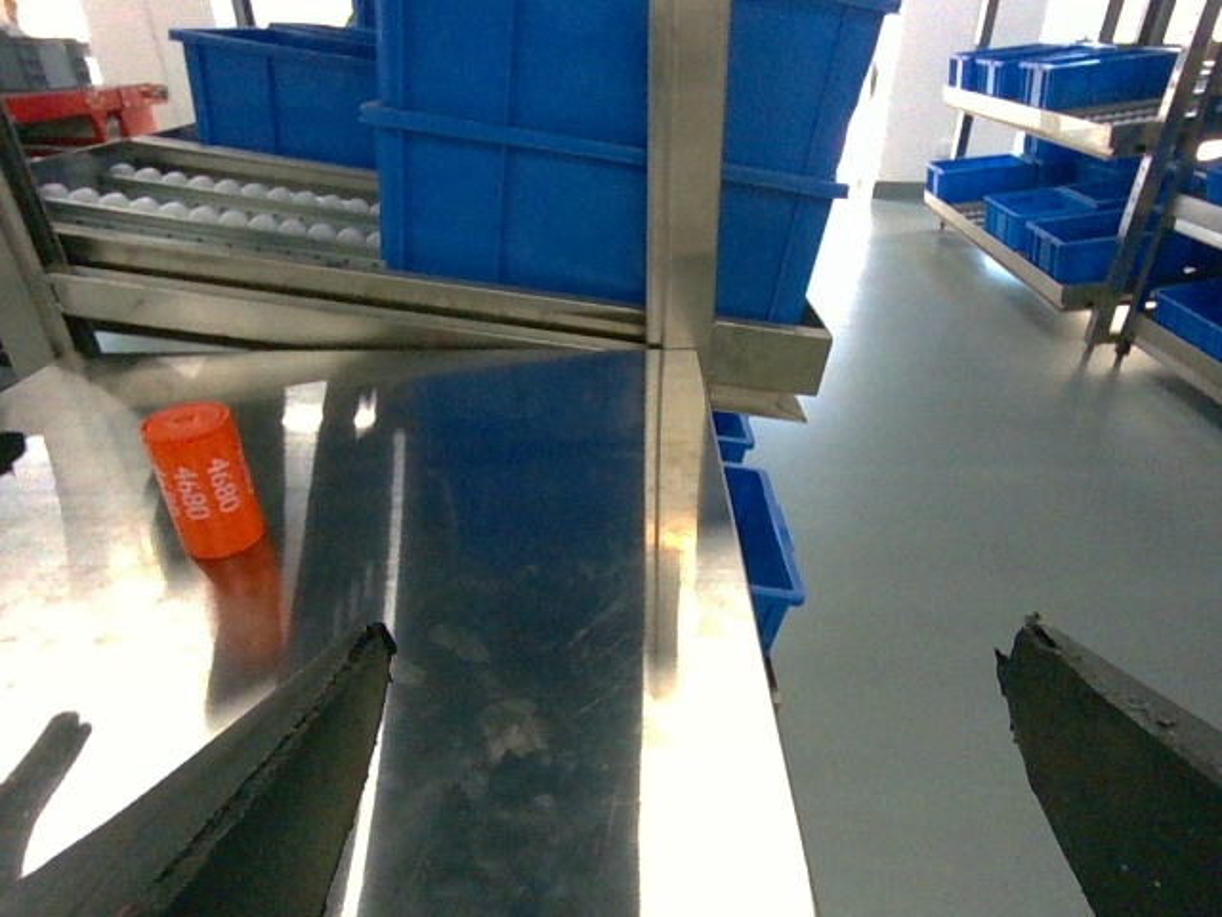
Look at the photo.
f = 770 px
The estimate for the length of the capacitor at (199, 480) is 9.3 cm.
